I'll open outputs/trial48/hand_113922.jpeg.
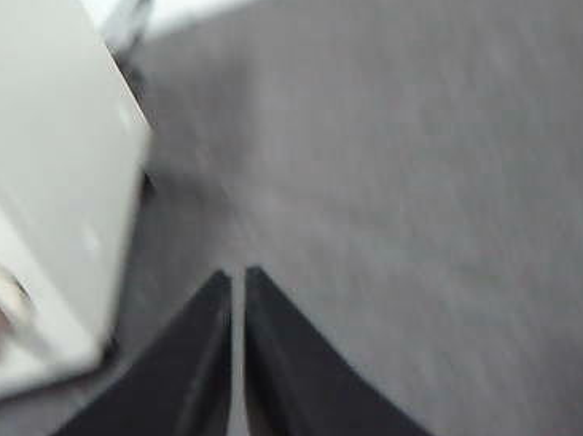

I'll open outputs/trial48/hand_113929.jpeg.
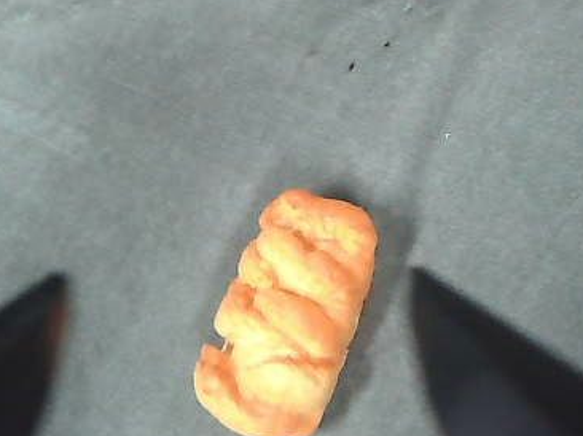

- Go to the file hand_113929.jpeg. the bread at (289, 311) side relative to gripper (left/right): right
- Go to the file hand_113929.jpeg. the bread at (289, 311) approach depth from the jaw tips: 0.144m
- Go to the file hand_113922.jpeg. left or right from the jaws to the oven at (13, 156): left
